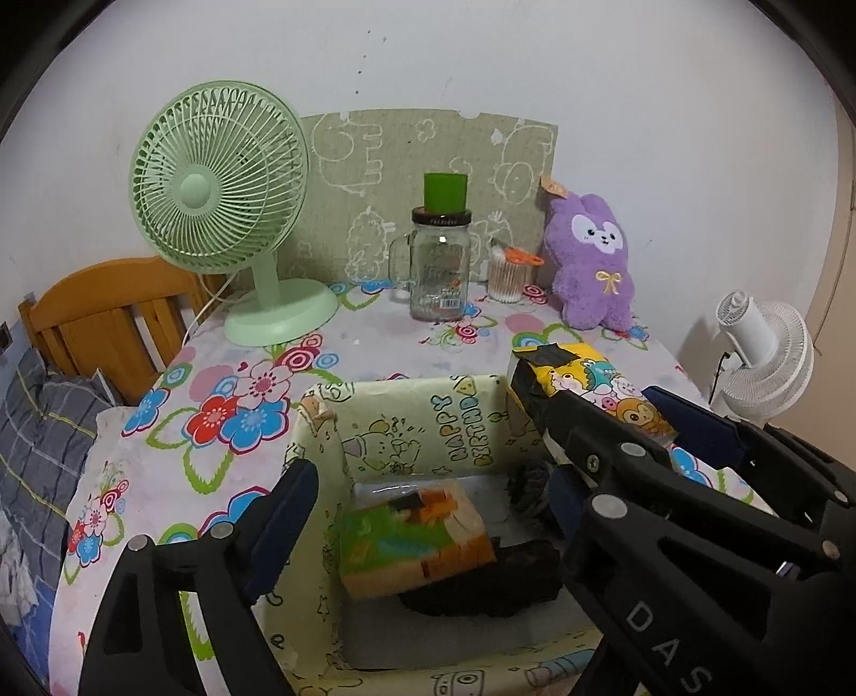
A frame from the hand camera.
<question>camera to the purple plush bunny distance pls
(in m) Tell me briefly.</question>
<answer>Its depth is about 0.397 m.</answer>
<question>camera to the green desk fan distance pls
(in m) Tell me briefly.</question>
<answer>Its depth is about 0.203 m.</answer>
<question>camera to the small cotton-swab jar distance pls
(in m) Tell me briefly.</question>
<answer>Its depth is about 0.434 m.</answer>
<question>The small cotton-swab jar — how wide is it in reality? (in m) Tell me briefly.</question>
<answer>My estimate is 0.065 m.</answer>
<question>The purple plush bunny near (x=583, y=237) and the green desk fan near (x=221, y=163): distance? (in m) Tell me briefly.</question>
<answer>About 0.445 m.</answer>
